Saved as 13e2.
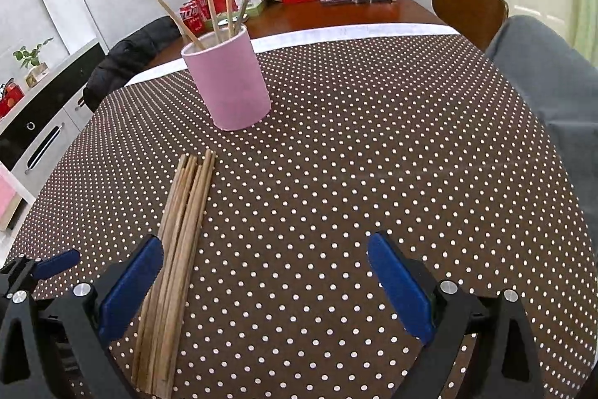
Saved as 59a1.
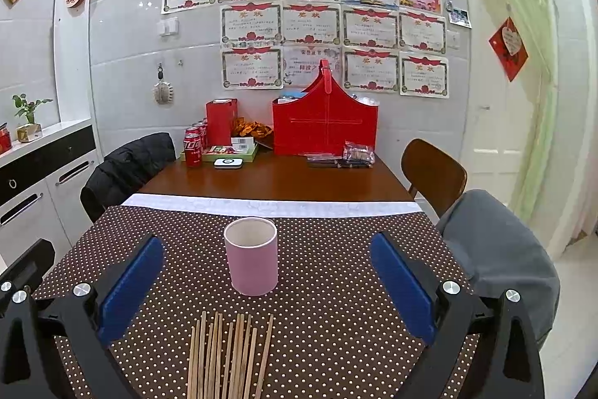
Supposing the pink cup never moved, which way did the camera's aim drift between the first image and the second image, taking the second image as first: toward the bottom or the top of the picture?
The bottom.
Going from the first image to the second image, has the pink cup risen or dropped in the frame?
Dropped.
